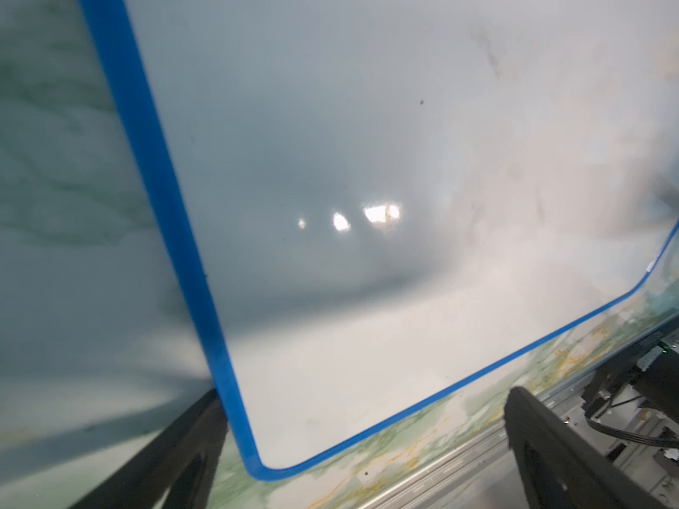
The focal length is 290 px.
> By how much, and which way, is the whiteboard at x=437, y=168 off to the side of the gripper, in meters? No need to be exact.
0.02 meters to the right to line up with the whiteboard at x=437, y=168.
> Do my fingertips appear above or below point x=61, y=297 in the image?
The fingertips appear below point x=61, y=297 in the image.
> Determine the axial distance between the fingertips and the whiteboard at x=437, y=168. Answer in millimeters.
The whiteboard at x=437, y=168: 24 millimeters.
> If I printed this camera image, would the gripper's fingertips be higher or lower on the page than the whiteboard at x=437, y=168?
In the camera image, the gripper's fingertips appear lower than the whiteboard at x=437, y=168.
